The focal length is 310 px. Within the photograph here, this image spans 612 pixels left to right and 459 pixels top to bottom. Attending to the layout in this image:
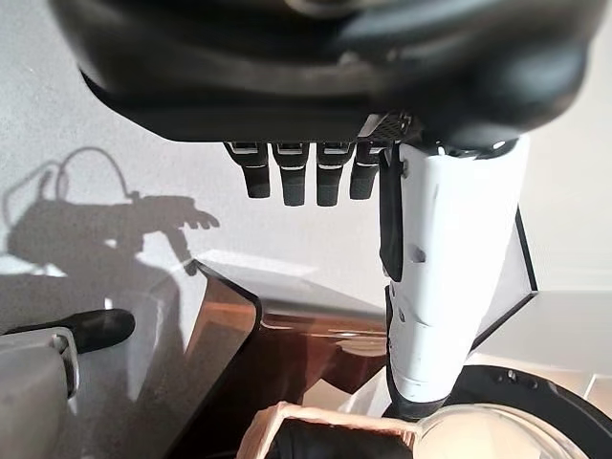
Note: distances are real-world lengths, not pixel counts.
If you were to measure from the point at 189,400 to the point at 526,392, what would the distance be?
593 mm

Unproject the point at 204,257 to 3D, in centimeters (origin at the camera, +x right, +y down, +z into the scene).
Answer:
(-22.9, 7.2, 64.3)

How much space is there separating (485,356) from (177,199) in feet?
3.81

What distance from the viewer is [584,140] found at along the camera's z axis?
1299 mm

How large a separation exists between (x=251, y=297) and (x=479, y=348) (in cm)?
114.7

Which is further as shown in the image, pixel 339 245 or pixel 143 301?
pixel 339 245

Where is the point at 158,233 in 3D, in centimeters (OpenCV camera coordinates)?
(-30.1, 2.0, 59.4)

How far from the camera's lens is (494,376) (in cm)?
50.1

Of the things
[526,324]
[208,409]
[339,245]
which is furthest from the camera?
[526,324]

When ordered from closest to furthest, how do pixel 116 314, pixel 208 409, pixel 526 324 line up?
1. pixel 208 409
2. pixel 116 314
3. pixel 526 324

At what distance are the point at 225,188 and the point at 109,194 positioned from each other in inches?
8.54

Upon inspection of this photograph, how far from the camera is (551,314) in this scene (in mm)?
1328

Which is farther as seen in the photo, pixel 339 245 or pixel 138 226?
pixel 339 245

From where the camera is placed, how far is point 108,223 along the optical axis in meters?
0.55

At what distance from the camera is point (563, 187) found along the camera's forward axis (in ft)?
4.62

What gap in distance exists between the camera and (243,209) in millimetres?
707

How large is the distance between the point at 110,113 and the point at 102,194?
0.15 meters

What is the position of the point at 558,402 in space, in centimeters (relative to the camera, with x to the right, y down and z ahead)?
(35.6, 25.9, 43.7)

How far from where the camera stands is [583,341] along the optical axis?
3.505 feet

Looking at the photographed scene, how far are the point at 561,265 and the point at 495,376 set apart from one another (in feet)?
4.57

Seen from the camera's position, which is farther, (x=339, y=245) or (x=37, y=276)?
(x=339, y=245)

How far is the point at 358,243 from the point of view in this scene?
917 millimetres

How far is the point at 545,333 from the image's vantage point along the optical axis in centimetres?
118.2
